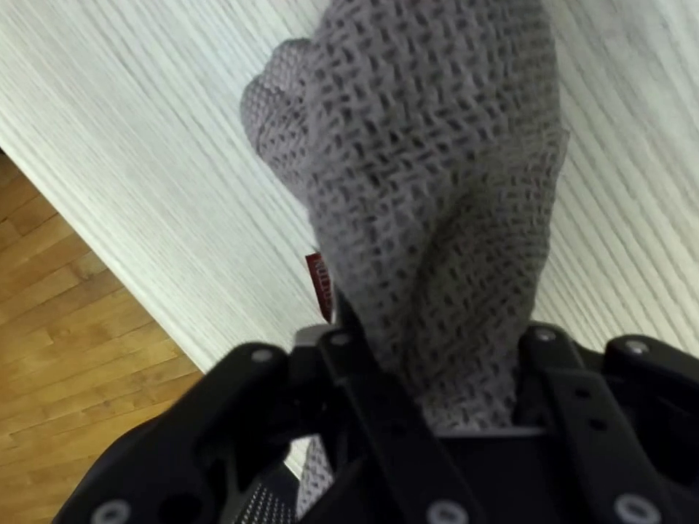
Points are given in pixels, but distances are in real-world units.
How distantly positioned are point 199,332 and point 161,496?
0.224 meters

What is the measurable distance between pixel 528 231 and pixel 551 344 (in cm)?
3.1

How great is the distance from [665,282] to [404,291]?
143 mm

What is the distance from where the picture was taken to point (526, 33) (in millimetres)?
134

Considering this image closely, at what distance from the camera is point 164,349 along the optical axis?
138.9cm

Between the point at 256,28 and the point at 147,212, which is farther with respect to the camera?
the point at 147,212

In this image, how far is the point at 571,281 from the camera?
0.229m

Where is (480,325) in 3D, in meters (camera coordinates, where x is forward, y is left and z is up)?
(0.135, -0.033, -0.016)

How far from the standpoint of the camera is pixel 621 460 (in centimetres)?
8.2

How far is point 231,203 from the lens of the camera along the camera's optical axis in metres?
0.248

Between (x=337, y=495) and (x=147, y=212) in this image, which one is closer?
(x=337, y=495)

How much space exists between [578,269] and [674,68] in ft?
0.264

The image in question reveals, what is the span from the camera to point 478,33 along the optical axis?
5.05 inches

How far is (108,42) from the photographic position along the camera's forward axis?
0.730ft

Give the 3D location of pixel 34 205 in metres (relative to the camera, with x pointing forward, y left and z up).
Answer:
(1.252, 0.771, 0.138)

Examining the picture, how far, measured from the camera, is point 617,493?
0.076 m

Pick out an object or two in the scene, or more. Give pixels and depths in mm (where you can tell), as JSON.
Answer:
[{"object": "cloth", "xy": [425, 145], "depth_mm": 129}, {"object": "small red tag", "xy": [319, 286]}]
